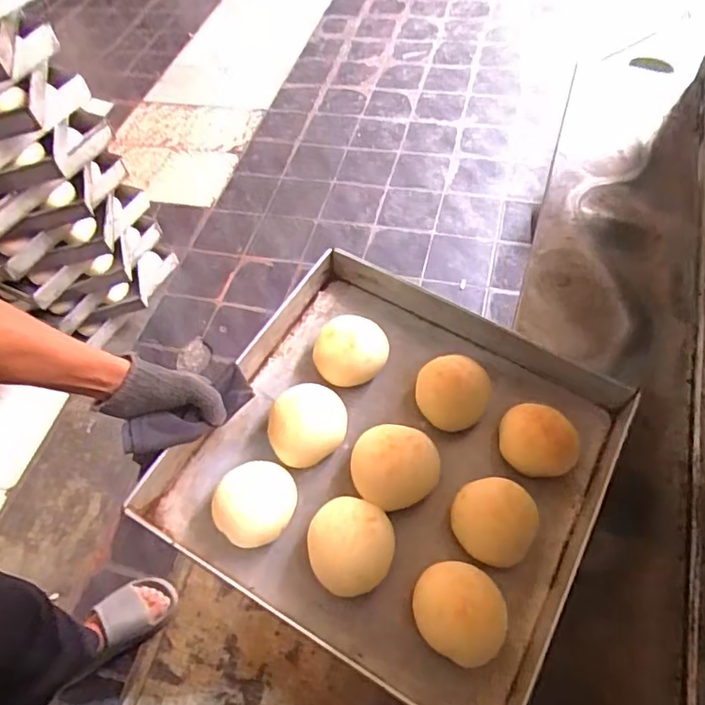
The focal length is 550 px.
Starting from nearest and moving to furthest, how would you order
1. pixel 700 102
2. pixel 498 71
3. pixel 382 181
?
1. pixel 700 102
2. pixel 382 181
3. pixel 498 71

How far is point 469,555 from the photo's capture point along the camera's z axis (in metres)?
0.642

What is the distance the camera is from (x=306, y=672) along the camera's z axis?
116.9cm

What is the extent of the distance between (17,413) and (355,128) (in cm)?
162.1

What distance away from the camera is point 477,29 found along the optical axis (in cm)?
250.0

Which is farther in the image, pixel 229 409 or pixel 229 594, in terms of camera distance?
pixel 229 594

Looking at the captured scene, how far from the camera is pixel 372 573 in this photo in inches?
23.82

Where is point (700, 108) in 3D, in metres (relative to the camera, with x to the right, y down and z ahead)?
(0.687, -0.481, 1.090)

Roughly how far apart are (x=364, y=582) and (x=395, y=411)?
21.9cm

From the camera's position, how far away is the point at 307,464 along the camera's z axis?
69.0 centimetres

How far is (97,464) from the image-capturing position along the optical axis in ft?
4.858

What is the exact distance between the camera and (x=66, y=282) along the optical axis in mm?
1519

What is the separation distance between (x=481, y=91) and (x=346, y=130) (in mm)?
623

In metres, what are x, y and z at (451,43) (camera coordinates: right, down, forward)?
(0.462, -1.434, 2.567)

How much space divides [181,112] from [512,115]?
1.346 meters

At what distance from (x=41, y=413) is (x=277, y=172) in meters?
1.159

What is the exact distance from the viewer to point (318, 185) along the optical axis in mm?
2103

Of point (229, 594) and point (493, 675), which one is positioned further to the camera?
point (229, 594)

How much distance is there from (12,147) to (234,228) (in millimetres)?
833

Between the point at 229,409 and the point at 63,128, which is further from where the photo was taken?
the point at 63,128

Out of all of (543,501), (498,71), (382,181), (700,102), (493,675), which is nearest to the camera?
(493,675)

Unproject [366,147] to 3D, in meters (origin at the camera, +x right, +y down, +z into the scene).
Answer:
(0.055, -0.808, 2.182)

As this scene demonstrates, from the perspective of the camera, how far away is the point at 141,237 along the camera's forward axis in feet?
5.696
